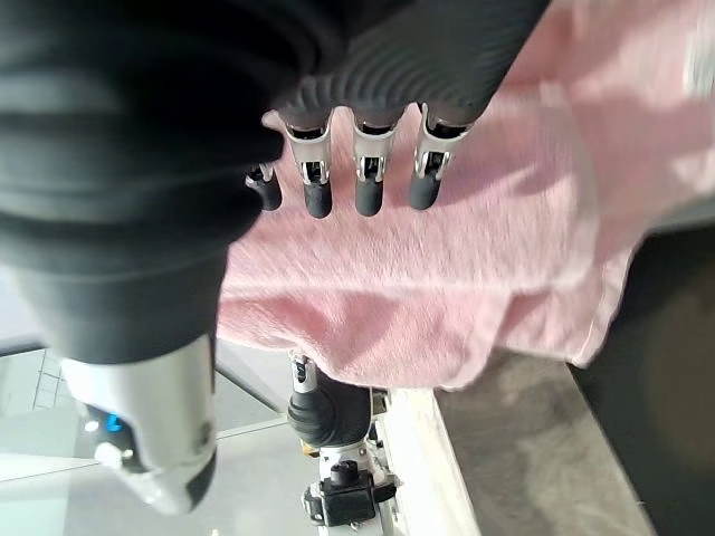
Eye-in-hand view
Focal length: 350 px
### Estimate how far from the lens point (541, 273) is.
The distance from the camera to point (541, 273) is 0.184 metres.

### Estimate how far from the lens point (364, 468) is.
The distance from the camera to point (364, 468) is 0.331 metres.

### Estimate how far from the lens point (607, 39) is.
The distance from the camera to point (607, 39) is 0.192 metres.

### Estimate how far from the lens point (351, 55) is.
The distance from the camera to point (351, 55) is 0.073 metres.

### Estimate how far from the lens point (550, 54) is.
The distance from the camera to point (550, 54) is 0.192 metres.

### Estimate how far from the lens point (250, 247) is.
The distance from the camera to point (250, 247) is 0.189 metres.

